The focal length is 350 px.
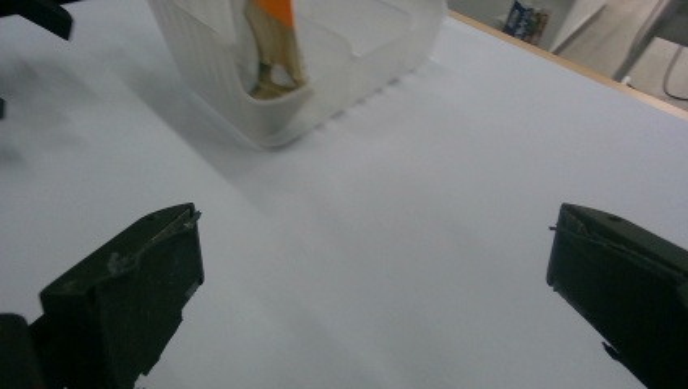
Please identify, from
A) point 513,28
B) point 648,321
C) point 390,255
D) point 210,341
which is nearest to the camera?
point 648,321

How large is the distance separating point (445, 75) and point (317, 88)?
0.164m

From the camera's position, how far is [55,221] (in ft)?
0.730

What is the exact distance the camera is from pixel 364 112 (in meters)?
0.305

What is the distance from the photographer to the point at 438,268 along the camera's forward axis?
217 mm

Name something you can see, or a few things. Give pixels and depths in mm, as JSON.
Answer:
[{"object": "container", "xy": [278, 120], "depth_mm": 242}]

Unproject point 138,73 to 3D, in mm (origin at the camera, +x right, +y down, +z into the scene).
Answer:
(-189, -112, 324)

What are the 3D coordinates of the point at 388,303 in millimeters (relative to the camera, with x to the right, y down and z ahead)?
(26, 63, 202)

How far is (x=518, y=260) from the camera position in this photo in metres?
0.224

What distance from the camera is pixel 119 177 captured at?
0.812 ft

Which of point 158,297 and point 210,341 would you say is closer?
point 158,297

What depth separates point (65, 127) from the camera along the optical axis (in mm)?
275

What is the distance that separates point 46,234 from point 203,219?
0.094 meters

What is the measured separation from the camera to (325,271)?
212 mm

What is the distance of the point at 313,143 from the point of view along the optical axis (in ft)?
0.914

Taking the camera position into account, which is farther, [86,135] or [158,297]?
[86,135]

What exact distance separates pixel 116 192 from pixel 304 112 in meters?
0.140

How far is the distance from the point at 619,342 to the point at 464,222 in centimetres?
17.3
